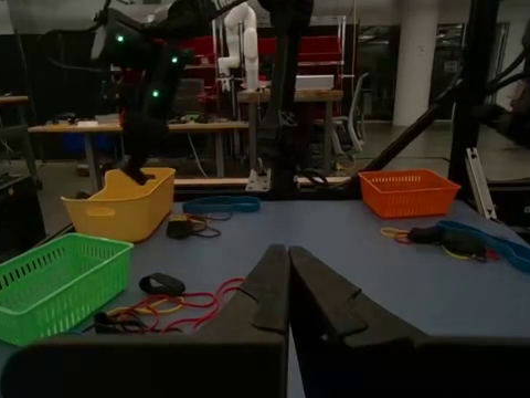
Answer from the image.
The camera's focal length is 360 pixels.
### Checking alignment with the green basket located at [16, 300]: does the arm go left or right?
left

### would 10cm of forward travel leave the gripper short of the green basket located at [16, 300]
yep

